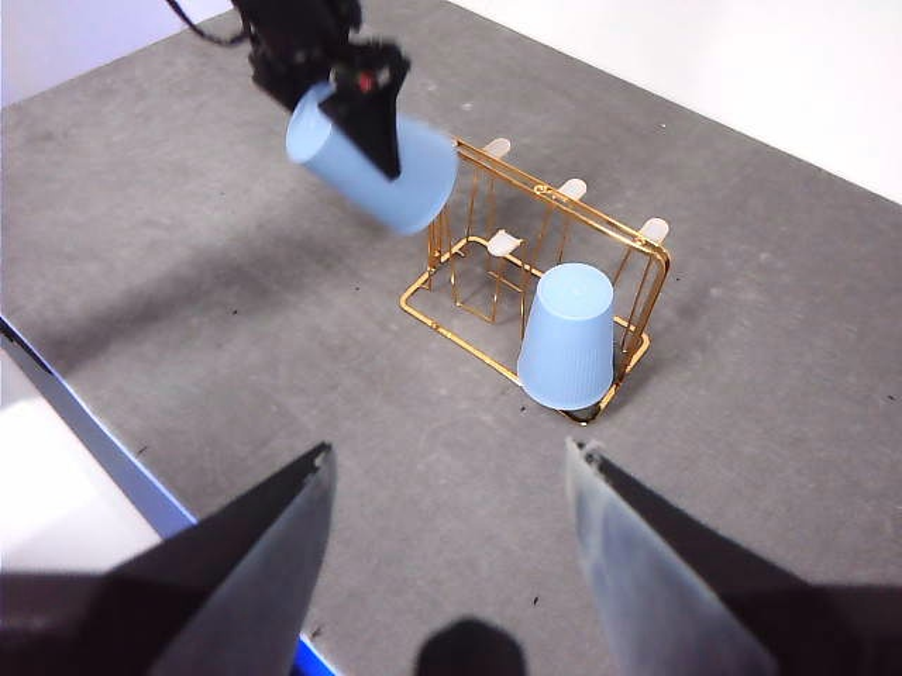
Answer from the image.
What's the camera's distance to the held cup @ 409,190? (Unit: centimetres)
About 47.4 centimetres from the camera.

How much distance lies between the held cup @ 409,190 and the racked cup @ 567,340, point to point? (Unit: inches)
Close to 6.4 inches.

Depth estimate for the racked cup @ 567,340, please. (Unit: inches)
Estimated at 18.3 inches.

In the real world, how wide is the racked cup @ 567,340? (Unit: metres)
It measures about 0.067 metres.

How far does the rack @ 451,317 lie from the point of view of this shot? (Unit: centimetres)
About 63.2 centimetres from the camera.

